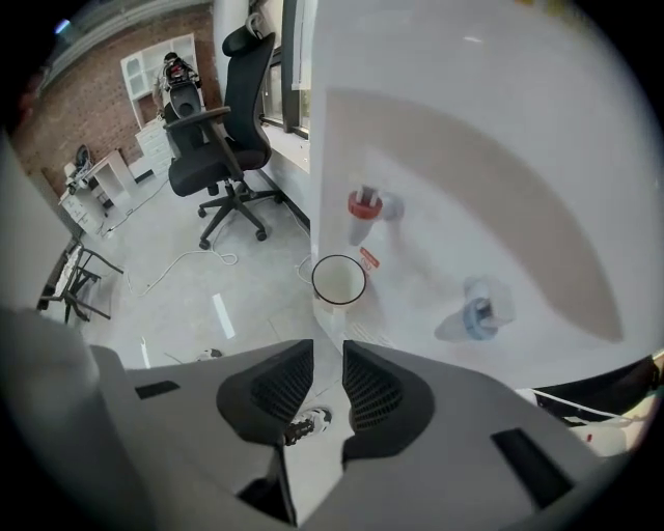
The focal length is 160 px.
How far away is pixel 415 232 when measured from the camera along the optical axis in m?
0.126

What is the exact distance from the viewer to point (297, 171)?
29.76 inches

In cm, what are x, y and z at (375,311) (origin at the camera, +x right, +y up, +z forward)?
(7.4, -7.9, 24.6)

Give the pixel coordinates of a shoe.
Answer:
(308, 422)

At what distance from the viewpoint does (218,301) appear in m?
0.725

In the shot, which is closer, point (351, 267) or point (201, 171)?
point (351, 267)

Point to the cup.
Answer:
(339, 281)

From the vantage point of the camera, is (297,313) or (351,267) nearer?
(351,267)

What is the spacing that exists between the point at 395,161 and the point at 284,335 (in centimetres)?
75.2

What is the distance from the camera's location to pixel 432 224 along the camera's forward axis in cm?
10.8

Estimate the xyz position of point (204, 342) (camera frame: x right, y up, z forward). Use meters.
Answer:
(-0.615, -0.387, 0.597)

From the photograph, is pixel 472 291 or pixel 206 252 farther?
pixel 206 252

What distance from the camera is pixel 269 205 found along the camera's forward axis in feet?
3.705

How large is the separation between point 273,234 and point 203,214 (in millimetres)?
691

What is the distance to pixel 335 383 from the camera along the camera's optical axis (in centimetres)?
56.9

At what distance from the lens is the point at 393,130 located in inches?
3.13

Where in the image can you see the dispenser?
(479,319)

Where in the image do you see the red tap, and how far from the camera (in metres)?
[363, 206], 0.104 metres

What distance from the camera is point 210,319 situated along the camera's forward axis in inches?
26.19

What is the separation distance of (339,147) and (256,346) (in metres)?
0.784

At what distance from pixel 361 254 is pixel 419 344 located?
147 millimetres
